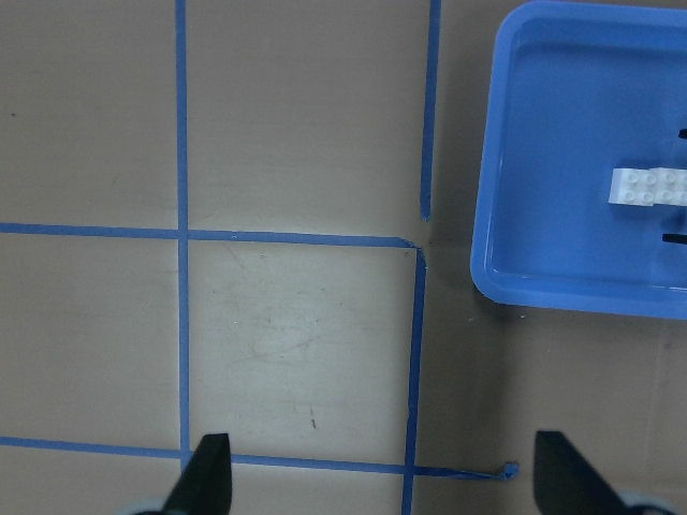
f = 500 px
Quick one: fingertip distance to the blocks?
16.2 in

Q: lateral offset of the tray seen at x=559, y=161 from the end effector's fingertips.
Right: 7.4 in

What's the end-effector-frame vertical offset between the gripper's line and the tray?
Up: 4.5 in

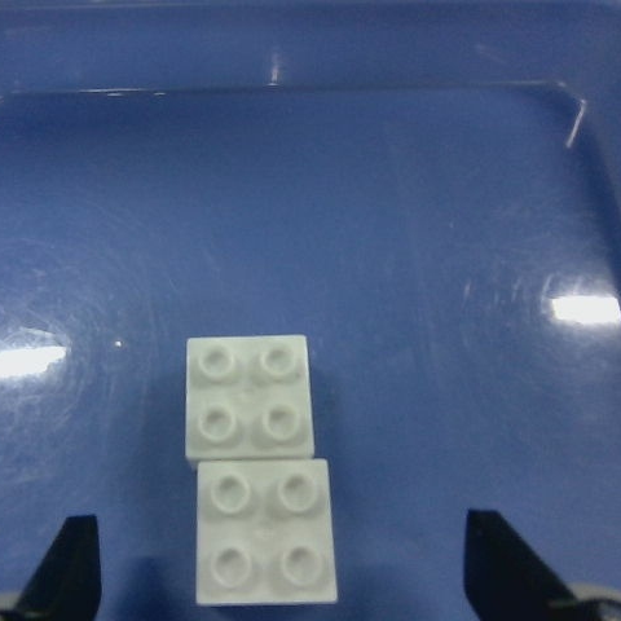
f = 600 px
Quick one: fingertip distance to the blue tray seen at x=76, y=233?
4.3 in

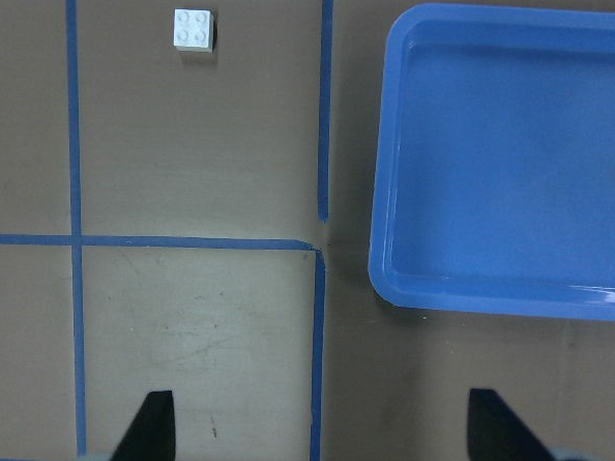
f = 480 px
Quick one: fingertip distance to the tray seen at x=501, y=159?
14.4 in

